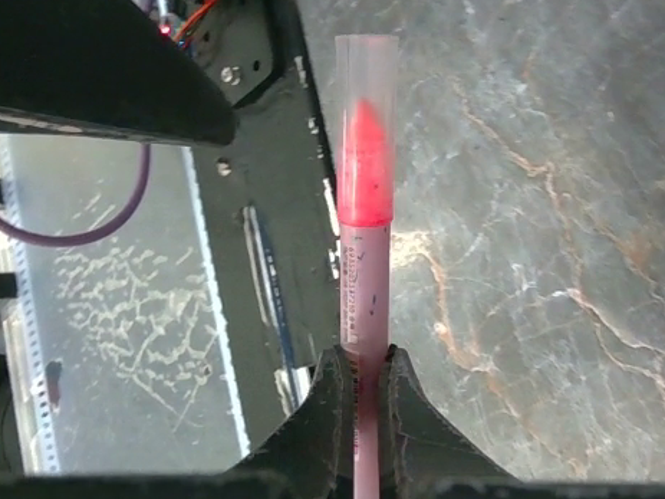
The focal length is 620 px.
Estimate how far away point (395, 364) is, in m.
0.129
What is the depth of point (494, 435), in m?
0.260
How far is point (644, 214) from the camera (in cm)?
21.2
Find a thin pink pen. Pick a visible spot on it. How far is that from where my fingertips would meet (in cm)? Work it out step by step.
Where the fingertips would meet: at (370, 361), depth ≈ 15.0 cm
Thin pink pen: at (365, 51), depth ≈ 12.4 cm
Ahead = object depth - fingertip depth = 12.4 - 15.0 = -2.6 cm
Right of the fingertips ≈ -0.1 cm
Down from the fingertips ≈ -6.5 cm
Distance = √(ahead² + right² + down²) = √((-2.6)² + (-0.1)² + (-6.5)²) = 7.0 cm
